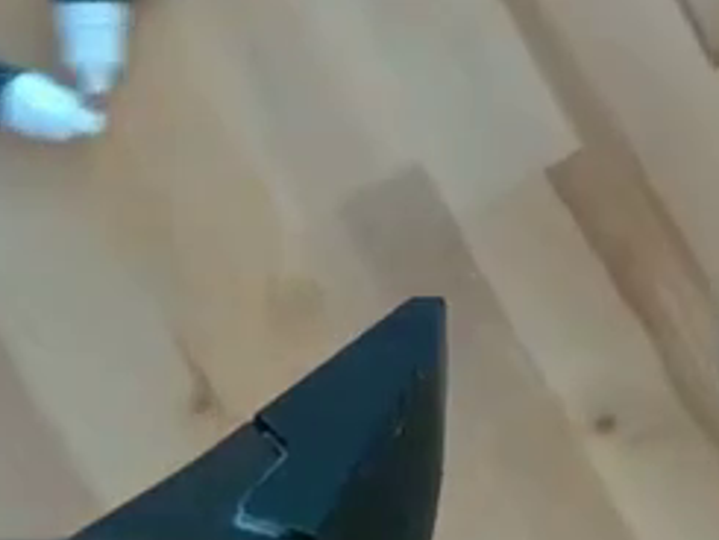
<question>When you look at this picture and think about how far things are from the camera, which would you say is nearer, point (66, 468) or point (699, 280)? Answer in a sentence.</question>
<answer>Of point (699, 280) and point (66, 468), the one nearer the lens is point (699, 280).</answer>
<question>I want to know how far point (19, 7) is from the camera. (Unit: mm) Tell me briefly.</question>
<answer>The distance from the camera to point (19, 7) is 296 mm.</answer>
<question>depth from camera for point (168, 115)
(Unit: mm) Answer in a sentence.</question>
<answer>Seen from the camera, point (168, 115) lies at a depth of 291 mm.</answer>
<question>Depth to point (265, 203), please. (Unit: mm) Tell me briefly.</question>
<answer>Judging by eye, point (265, 203) is 289 mm from the camera.</answer>
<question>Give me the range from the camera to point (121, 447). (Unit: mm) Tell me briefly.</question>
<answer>The camera sees point (121, 447) at a depth of 306 mm.</answer>
